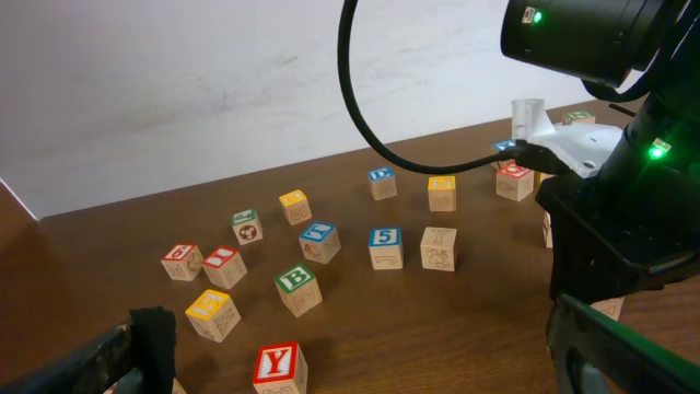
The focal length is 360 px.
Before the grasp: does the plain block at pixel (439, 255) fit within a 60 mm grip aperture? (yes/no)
Yes.

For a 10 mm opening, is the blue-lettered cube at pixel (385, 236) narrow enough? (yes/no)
No.

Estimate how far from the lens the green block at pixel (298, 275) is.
It's about 326 mm away.

